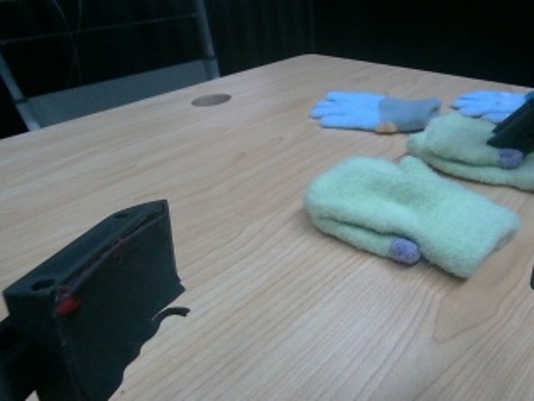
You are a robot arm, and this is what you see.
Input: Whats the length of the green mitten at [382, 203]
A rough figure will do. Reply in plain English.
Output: The span of the green mitten at [382, 203] along its longest direction is 103 millimeters.
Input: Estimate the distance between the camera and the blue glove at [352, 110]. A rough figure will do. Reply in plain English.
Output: Judging by eye, the blue glove at [352, 110] is 374 millimeters from the camera.
